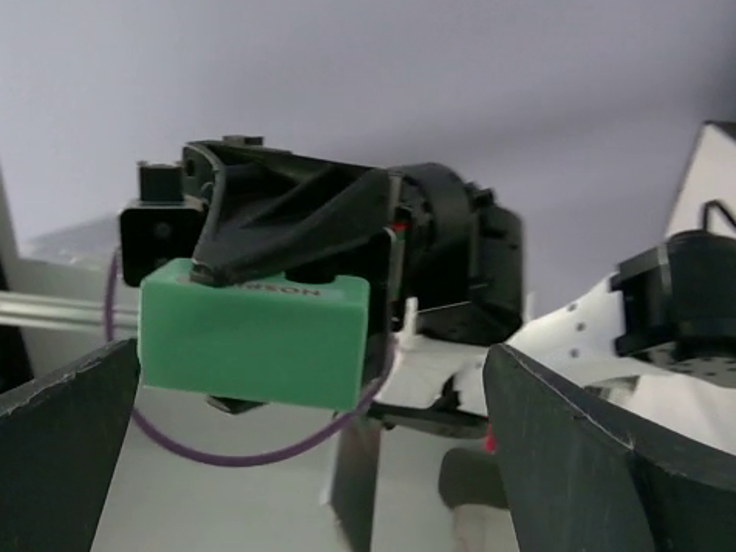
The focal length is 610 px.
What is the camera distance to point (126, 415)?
0.457 feet

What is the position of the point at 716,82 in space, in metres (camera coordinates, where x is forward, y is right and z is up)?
(0.614, 0.343, 0.190)

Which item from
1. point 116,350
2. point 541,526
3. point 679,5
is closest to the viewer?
point 541,526

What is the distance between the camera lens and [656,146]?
654mm

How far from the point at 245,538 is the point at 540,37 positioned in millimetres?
2508

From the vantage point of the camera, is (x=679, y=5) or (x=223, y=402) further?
(x=679, y=5)

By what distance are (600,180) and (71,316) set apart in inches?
29.51

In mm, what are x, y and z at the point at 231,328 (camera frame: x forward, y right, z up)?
(159, -36, -14)

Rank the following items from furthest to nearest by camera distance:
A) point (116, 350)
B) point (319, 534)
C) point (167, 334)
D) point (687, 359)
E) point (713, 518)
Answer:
point (319, 534) > point (687, 359) > point (167, 334) > point (116, 350) > point (713, 518)

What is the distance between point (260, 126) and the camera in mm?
683

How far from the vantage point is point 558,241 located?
2.380ft

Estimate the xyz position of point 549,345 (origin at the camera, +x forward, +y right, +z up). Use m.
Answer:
(0.456, 0.133, -0.051)

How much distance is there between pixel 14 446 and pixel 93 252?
2.512 feet

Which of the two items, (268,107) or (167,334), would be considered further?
(268,107)

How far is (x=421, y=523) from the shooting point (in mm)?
2396

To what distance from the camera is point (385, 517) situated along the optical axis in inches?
95.09

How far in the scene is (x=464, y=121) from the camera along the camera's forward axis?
25.87 inches

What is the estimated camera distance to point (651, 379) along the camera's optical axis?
26.91 inches

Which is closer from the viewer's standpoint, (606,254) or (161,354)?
(161,354)

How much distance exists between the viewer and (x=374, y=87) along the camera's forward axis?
0.65 meters

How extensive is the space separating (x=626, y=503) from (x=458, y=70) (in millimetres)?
604

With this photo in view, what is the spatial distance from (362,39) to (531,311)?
1.281ft
